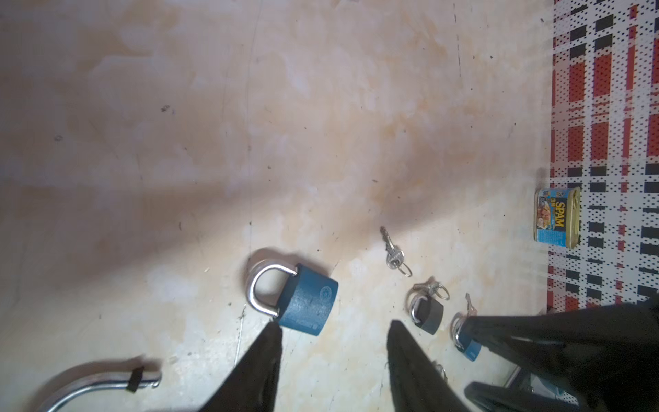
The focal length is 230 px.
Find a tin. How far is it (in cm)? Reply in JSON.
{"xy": [557, 202], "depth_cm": 40.7}
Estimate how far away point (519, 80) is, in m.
0.362
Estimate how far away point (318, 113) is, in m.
0.167
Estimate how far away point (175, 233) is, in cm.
12.3
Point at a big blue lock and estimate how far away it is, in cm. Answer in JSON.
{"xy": [305, 302], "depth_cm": 15.2}
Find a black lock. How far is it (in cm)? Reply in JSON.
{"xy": [426, 309], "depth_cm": 24.0}
